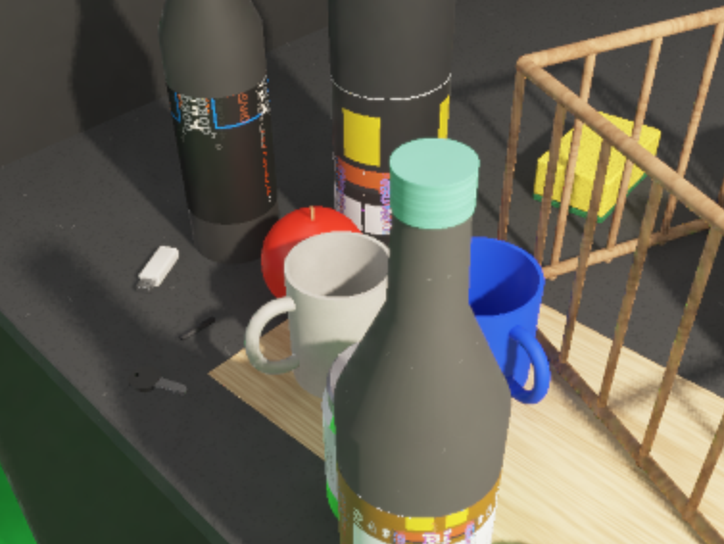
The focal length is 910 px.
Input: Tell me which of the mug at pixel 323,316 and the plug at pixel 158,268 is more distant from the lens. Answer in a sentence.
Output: Between the mug at pixel 323,316 and the plug at pixel 158,268, the one lying at greater depth is the plug.
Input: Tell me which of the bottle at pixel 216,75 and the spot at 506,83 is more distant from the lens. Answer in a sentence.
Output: Between the bottle at pixel 216,75 and the spot at 506,83, the one lying at greater depth is the spot at 506,83.
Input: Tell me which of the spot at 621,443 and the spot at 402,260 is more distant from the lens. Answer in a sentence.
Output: Between the spot at 621,443 and the spot at 402,260, the one lying at greater depth is the spot at 621,443.
